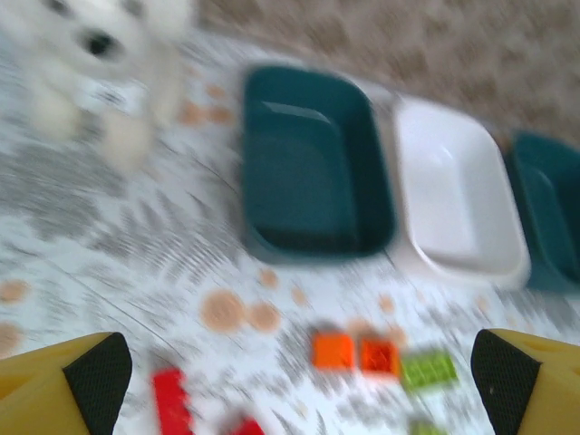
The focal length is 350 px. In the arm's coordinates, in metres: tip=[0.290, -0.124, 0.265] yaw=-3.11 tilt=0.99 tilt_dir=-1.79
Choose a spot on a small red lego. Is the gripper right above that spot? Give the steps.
Small red lego: at (176, 420)
Spot straight below the gripper: (198, 388)
Error right in the picture: about -0.017 m
Error up in the picture: about -0.023 m
Picture right, in the arm's axes = (cos(yaw), sin(yaw)) = (cos(-3.11), sin(-3.11)) = (-1.000, -0.032)
Picture up, in the arm's axes = (-sin(yaw), cos(yaw)) = (0.032, -1.000)
Move = error right * picture right + error up * picture up = -0.017 * (-1.000, -0.032) + (-0.023) * (0.032, -1.000) = (0.016, 0.024) m
Goal = tip + move = (0.290, -0.124) + (0.016, 0.024) = (0.306, -0.100) m
Length of the move = sqrt(0.016^2 + 0.024^2) = 0.029 m
Lined up (within 0.02 m)? 0.029 >= 0.02, so no
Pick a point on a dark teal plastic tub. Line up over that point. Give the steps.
Dark teal plastic tub: at (319, 201)
Spot straight below the gripper: (198, 388)
Error right in the picture: about 0.117 m
Error up in the picture: about 0.204 m
Picture right, in the arm's axes = (cos(yaw), sin(yaw)) = (cos(-3.11), sin(-3.11)) = (-1.000, -0.032)
Picture up, in the arm's axes = (-sin(yaw), cos(yaw)) = (0.032, -1.000)
Move = error right * picture right + error up * picture up = 0.117 * (-1.000, -0.032) + 0.204 * (0.032, -1.000) = (-0.110, -0.208) m
Goal = tip + move = (0.290, -0.124) + (-0.110, -0.208) = (0.180, -0.332) m
Length of the move = sqrt((-0.110)^2 + (-0.208)^2) = 0.235 m
Lined up before the move (within 0.02 m)? 0.235 >= 0.02, so no
